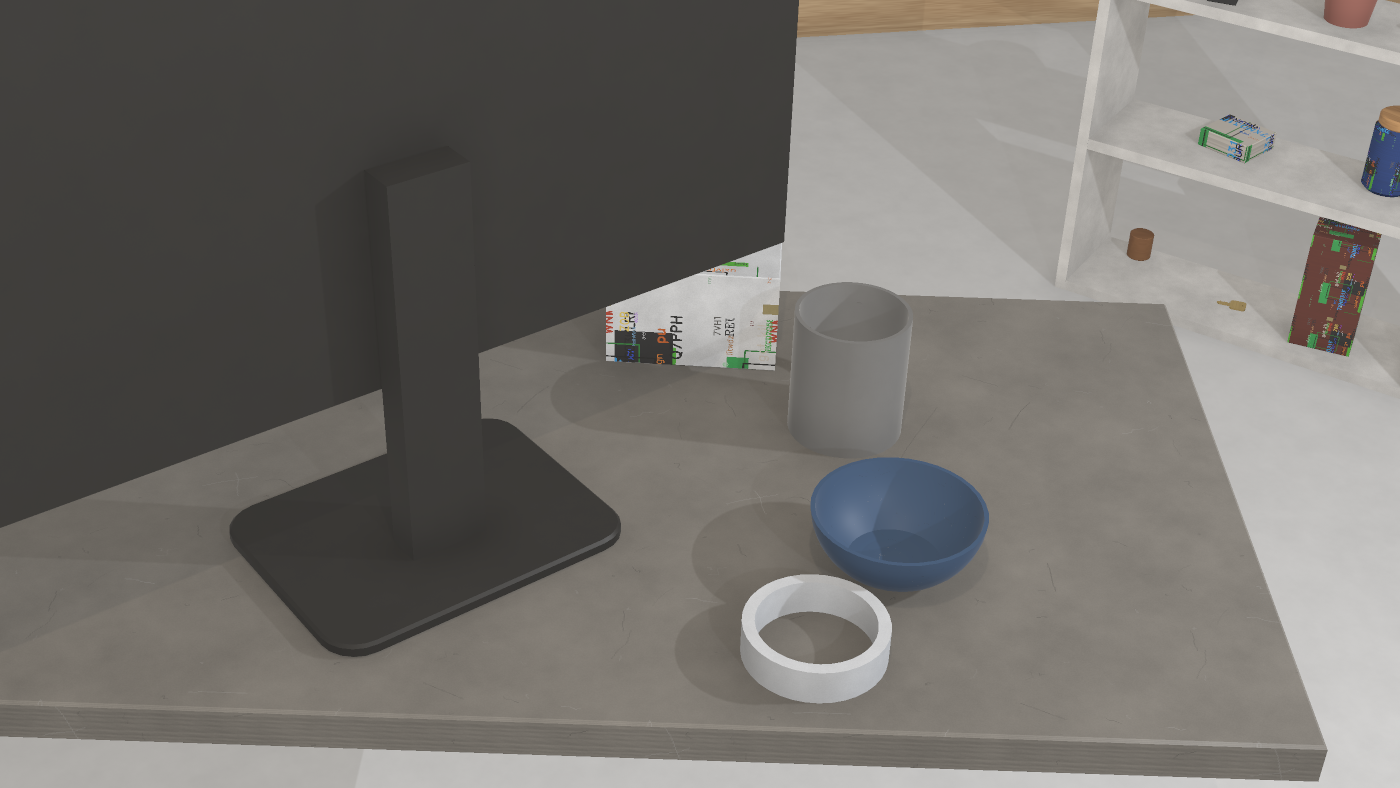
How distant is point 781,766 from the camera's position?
1.997m

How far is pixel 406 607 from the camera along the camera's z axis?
1.163m

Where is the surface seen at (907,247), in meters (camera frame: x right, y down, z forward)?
(0.328, -0.232, 2.949)

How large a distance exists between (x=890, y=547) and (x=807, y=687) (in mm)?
159

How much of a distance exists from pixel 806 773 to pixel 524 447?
80.9 centimetres

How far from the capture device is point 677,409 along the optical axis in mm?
1371

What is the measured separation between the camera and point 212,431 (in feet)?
3.566

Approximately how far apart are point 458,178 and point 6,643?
1.316ft

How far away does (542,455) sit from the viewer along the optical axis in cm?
130.1

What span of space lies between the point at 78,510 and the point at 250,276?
293 millimetres

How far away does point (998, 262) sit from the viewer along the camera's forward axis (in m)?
2.918

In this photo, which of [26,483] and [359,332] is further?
[359,332]

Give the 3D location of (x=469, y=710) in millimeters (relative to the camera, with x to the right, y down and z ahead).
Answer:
(-136, 187, 1103)

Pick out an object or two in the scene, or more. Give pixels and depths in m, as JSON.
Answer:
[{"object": "mug", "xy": [849, 376], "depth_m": 1.287}]

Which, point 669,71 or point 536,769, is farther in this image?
point 536,769

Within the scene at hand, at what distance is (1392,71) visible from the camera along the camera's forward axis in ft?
11.737

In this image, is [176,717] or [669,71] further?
[669,71]

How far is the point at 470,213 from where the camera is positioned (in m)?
1.097
